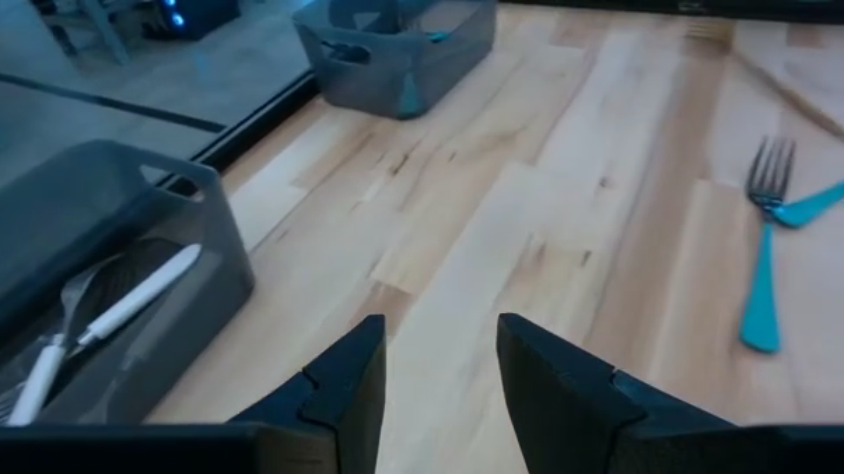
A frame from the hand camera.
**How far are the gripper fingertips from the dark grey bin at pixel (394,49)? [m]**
It measures 0.324m.

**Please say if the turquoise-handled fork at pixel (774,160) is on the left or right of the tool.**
The turquoise-handled fork at pixel (774,160)? right.

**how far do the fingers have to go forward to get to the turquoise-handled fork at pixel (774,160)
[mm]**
Still 231mm.

